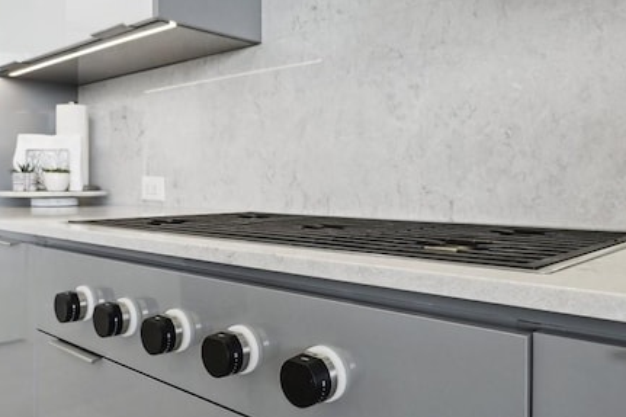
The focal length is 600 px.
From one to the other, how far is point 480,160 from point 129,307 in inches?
29.9

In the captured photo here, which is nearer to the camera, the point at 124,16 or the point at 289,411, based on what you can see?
the point at 289,411

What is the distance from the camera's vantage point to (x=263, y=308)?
0.77m

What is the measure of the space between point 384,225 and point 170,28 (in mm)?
781

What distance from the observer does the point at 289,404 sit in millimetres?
748

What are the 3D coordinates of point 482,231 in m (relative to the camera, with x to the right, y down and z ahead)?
(0.30, 0.04, 1.09)

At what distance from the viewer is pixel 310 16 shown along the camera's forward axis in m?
1.57

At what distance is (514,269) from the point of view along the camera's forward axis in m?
0.61

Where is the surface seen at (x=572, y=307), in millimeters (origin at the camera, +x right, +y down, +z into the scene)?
(215, 82, 521)

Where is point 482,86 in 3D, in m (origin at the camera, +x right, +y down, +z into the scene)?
(0.35, -0.25, 1.27)

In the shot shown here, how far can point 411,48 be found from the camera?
138 cm

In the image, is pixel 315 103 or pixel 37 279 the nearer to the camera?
pixel 37 279

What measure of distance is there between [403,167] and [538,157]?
11.8 inches

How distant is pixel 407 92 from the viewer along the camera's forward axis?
1.38m

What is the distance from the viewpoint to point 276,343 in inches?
29.8

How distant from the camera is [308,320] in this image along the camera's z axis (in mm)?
722

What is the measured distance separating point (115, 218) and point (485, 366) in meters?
1.06

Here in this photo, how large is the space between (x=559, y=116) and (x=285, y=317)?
0.73m

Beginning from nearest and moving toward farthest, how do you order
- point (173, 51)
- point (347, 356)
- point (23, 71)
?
point (347, 356), point (173, 51), point (23, 71)

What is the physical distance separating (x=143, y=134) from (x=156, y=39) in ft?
1.64

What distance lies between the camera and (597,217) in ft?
3.73

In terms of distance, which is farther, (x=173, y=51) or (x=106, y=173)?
(x=106, y=173)

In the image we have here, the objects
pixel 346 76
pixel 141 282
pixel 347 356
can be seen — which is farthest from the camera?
pixel 346 76
